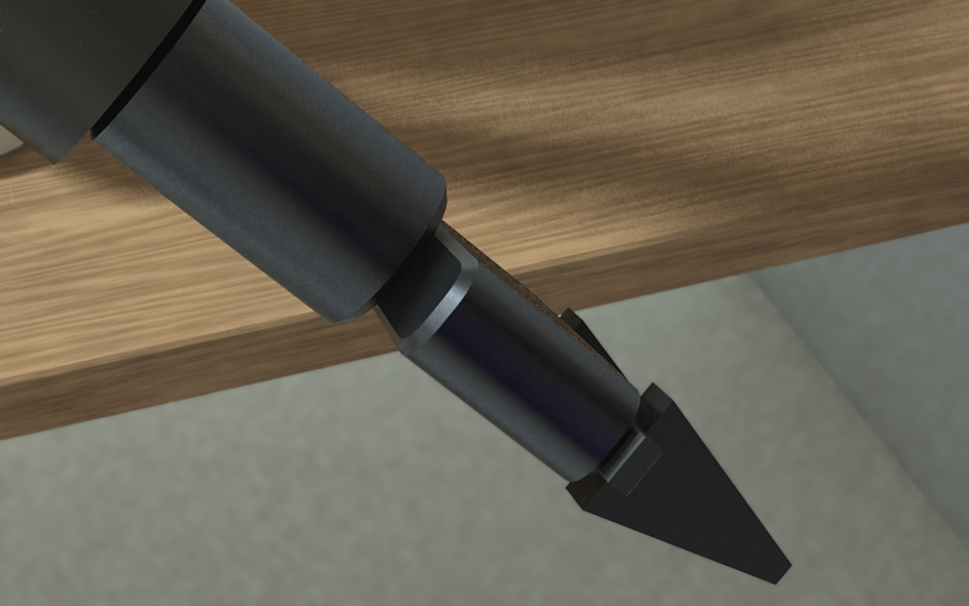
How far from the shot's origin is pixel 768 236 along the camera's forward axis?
2.426ft

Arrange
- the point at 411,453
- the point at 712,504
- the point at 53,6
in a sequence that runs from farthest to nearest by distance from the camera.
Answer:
the point at 411,453 → the point at 712,504 → the point at 53,6

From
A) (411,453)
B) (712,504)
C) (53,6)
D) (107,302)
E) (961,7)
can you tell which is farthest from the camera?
(411,453)

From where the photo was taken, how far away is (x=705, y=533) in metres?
0.379

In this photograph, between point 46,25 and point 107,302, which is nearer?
point 46,25

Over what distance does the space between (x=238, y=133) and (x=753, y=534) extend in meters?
0.143

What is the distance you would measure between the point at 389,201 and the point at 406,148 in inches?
0.72

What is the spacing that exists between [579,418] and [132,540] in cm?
143.3

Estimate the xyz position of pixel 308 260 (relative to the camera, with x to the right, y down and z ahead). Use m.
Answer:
(-0.038, -0.009, 0.370)

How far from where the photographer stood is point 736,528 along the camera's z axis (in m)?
0.381

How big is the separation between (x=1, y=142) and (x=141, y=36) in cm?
46.0

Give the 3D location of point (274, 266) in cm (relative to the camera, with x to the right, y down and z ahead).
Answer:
(-4.6, -0.8, 37.5)

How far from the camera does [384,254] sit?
0.370 metres

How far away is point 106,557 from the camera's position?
1.700 m

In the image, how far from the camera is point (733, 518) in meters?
0.380

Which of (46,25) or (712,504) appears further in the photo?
(712,504)

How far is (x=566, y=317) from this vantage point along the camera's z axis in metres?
0.447

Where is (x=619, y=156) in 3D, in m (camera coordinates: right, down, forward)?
(0.061, -0.066, 0.773)

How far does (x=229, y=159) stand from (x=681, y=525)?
12.6 centimetres

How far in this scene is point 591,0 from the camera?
89.5 centimetres

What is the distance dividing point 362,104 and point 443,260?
468 millimetres

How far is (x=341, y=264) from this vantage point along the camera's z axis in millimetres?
370

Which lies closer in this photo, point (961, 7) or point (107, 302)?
point (107, 302)
